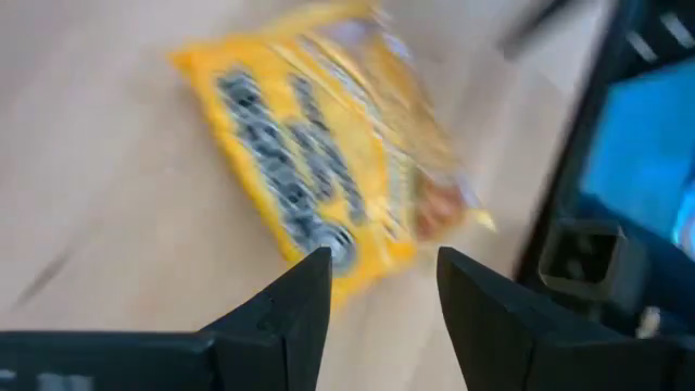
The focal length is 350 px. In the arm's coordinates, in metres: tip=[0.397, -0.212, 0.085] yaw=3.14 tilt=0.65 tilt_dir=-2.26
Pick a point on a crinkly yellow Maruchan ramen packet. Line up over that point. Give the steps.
Crinkly yellow Maruchan ramen packet: at (329, 136)
Going straight down, the gripper lands at: (299, 256)
Gap right in the picture ≈ 0.000 m
Gap up in the picture ≈ 0.054 m
Picture right, in the arm's axes = (cos(yaw), sin(yaw)) = (cos(3.14), sin(3.14)) = (-1.000, 0.002)
Picture up, in the arm's axes = (-sin(yaw), cos(yaw)) = (-0.002, -1.000)
Move = gap right × picture right + gap up × picture up = 0.000 × (-1.000, 0.002) + 0.054 × (-0.002, -1.000) = (0.000, -0.054) m
New position = tip + move = (0.397, -0.212) + (0.000, -0.054) = (0.397, -0.266) m
Distance to move = √(0.000² + (-0.054)²) = 0.054 m
Lined up before the move (within 0.02 m)? 0.054 ≥ 0.02, so no
